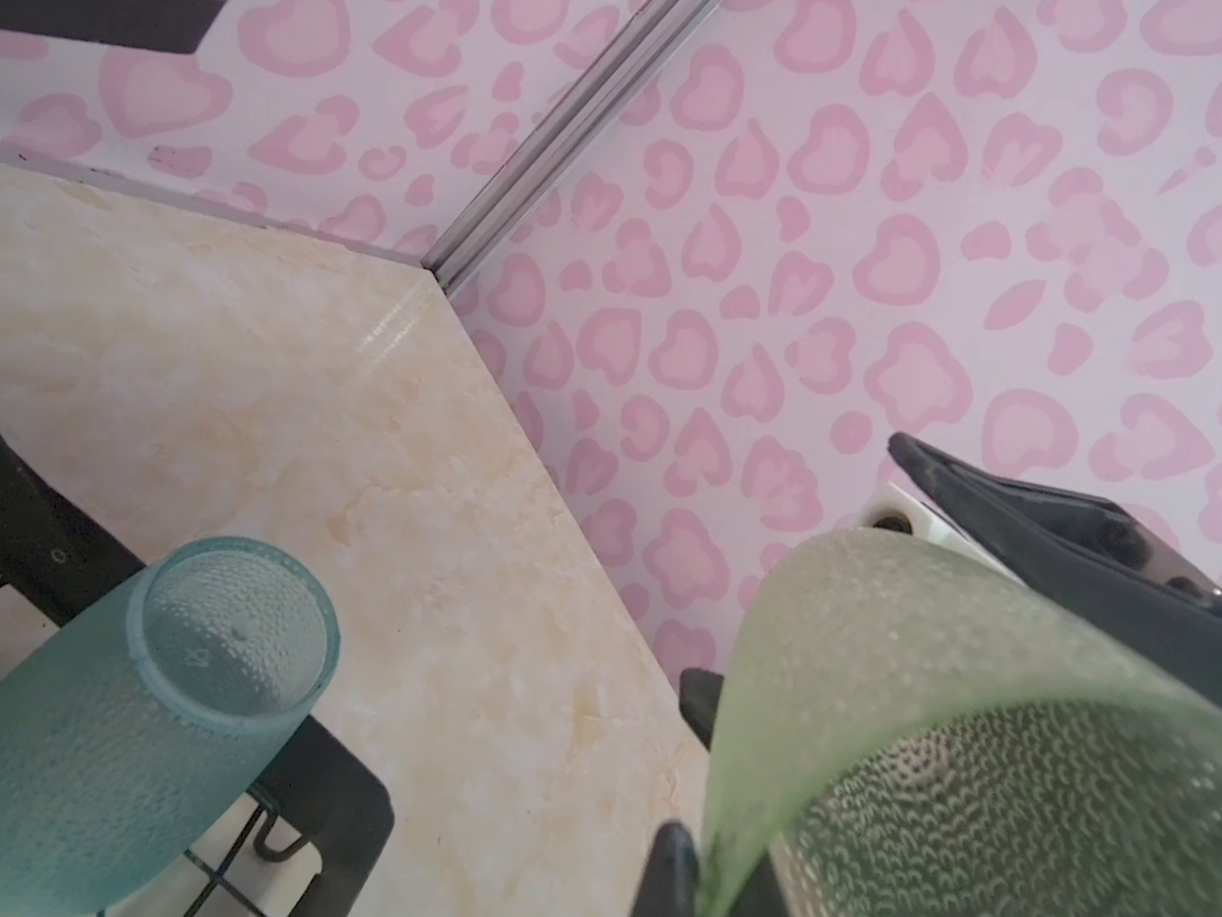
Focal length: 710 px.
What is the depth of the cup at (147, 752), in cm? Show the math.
True size ~ 6.7 cm
Edges: (48, 641), (210, 823)
Apparent size = sqrt((210 - 48)**2 + (823 - 641)**2) = 244 px
Distance from the camera = focal length * true size / apparent size = 710 * 6.7 / 244 = 19.5 cm
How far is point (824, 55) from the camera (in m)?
0.61
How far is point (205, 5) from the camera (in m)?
0.17
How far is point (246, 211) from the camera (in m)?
0.56
